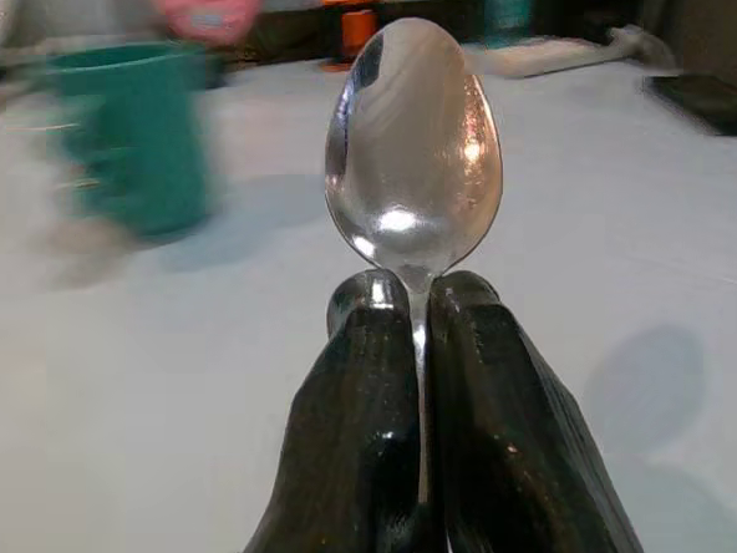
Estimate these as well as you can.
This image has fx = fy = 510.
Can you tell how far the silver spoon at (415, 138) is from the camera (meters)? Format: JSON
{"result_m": 0.116}
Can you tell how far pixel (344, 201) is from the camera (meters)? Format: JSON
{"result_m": 0.119}
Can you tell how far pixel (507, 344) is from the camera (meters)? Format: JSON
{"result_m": 0.070}
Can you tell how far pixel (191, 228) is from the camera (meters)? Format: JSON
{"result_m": 0.304}
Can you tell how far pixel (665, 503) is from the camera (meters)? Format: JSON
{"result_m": 0.148}
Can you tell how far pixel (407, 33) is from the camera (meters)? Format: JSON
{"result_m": 0.116}
